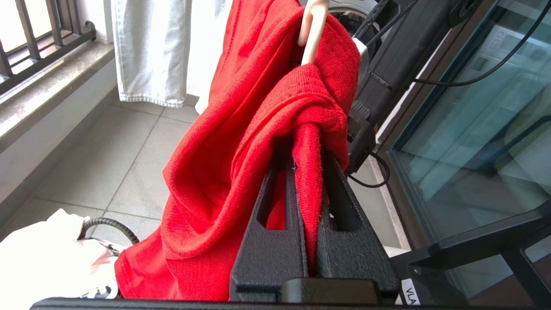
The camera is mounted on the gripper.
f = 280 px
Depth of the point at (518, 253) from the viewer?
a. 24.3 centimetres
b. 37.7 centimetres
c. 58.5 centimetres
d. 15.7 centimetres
a
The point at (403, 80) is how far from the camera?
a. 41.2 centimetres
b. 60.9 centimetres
a
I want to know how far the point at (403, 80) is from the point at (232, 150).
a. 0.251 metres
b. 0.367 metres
b
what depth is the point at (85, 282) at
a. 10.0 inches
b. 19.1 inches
b
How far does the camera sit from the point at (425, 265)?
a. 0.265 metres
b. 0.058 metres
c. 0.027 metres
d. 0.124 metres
a
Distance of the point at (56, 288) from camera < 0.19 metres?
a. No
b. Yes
a
